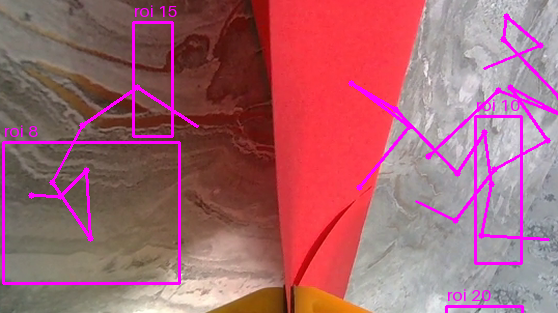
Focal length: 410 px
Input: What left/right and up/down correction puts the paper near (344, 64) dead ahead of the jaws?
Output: 0.015 m to the right / 0.047 m up
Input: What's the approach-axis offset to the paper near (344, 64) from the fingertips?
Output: 0.042 m
